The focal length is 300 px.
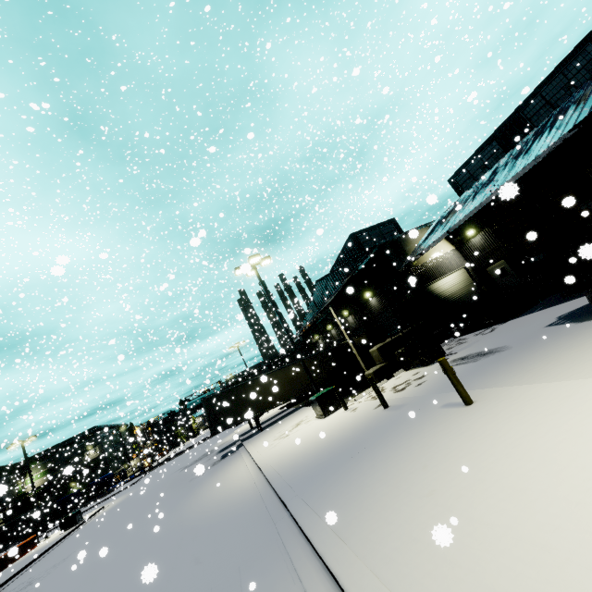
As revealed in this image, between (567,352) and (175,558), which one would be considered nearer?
(567,352)

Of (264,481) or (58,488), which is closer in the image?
(264,481)

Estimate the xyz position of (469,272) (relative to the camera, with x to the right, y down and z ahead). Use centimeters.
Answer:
(1315, -179, 2244)

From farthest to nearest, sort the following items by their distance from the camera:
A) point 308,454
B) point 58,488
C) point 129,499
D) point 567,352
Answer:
point 58,488 → point 129,499 → point 308,454 → point 567,352

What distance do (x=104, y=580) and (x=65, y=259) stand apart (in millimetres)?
10918

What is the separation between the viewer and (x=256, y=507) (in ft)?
28.0

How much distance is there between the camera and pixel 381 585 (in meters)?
3.26

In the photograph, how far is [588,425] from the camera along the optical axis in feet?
13.4

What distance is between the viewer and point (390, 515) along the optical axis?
14.5 feet

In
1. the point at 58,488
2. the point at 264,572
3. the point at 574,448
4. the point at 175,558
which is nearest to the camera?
the point at 574,448

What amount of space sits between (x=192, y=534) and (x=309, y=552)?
6.25 meters

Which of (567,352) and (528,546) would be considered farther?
(567,352)

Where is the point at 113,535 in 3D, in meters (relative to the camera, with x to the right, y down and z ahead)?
(-9.61, 12.58, 15.58)

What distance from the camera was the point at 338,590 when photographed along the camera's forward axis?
3830 millimetres

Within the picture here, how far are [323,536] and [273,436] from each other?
13.9 metres

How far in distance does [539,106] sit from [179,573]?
1088 inches

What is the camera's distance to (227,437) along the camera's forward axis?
3766 cm

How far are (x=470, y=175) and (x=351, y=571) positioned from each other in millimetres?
26744

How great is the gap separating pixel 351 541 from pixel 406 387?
9294 mm

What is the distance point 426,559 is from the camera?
131 inches

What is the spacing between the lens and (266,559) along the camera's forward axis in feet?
18.4

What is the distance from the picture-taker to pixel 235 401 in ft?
75.5

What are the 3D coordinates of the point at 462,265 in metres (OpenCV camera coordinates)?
(12.70, -2.29, 22.52)
